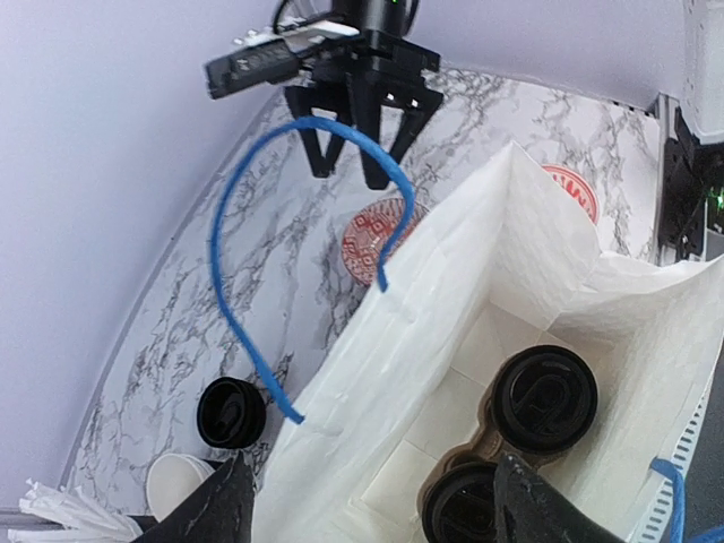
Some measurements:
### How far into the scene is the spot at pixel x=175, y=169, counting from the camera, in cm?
About 60.4 cm

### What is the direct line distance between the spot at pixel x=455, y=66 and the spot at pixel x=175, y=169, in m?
About 0.539 m

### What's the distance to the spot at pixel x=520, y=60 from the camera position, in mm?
About 595 mm

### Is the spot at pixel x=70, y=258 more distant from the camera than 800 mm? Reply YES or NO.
NO

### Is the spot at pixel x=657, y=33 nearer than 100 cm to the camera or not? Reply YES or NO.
YES

